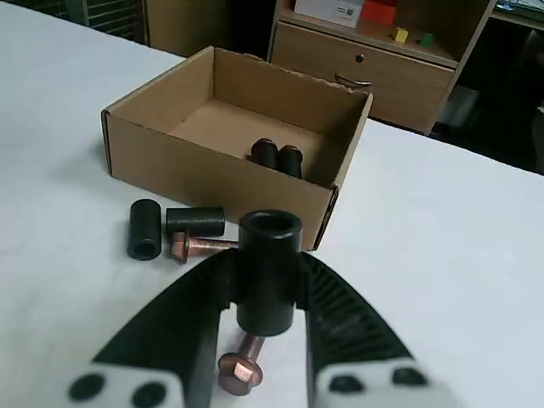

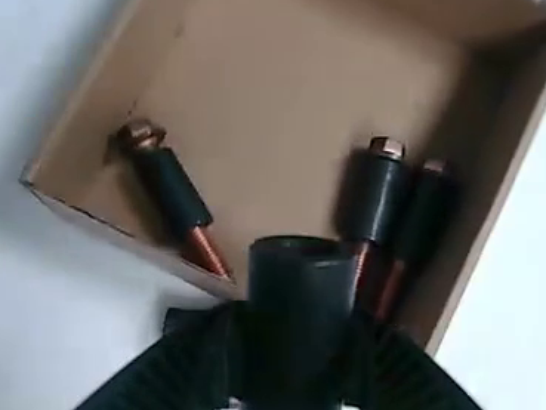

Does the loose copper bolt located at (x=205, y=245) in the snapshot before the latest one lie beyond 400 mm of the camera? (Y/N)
N
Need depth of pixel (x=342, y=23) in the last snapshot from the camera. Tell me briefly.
The camera is 296 mm from pixel (x=342, y=23) in the last snapshot.
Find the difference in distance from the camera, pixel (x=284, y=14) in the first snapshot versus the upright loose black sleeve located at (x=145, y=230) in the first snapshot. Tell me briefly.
Roughly 868 mm.
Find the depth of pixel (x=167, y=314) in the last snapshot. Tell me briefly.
Depth: 257 mm.
